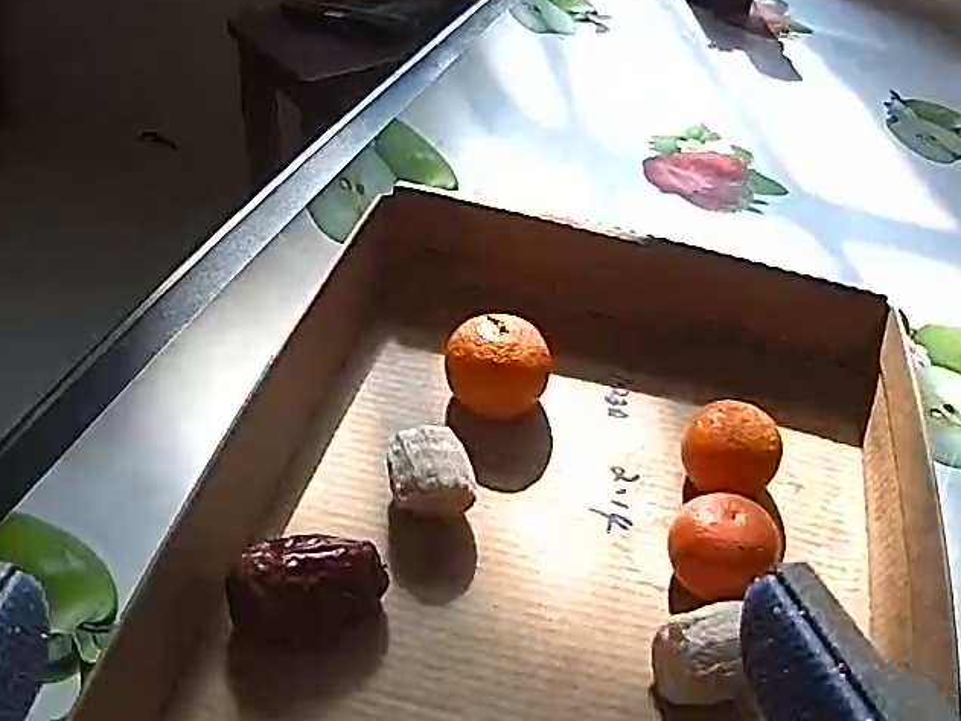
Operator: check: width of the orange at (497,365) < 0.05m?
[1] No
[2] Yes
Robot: 2
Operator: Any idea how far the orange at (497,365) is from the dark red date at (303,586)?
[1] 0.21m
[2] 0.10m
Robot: 2
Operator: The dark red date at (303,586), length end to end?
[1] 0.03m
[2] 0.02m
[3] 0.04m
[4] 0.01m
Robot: 3
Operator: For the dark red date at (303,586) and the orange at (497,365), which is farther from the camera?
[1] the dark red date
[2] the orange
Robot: 2
